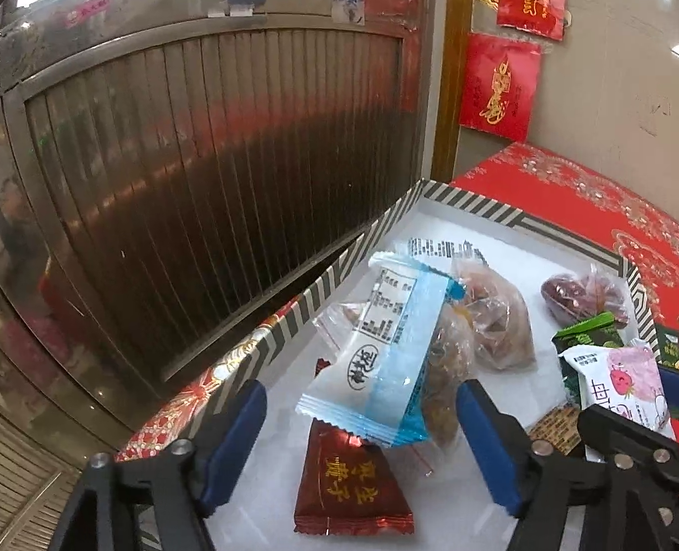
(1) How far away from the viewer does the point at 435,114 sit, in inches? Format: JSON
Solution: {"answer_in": 24.3}
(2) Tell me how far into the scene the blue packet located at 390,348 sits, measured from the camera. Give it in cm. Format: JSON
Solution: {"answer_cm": 10.7}
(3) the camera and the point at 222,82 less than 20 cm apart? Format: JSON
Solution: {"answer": false}
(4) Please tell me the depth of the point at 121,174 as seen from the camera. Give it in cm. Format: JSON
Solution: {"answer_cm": 24.8}
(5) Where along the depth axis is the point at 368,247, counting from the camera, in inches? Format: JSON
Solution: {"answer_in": 8.3}
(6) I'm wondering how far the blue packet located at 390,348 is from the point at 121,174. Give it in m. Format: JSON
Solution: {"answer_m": 0.310}
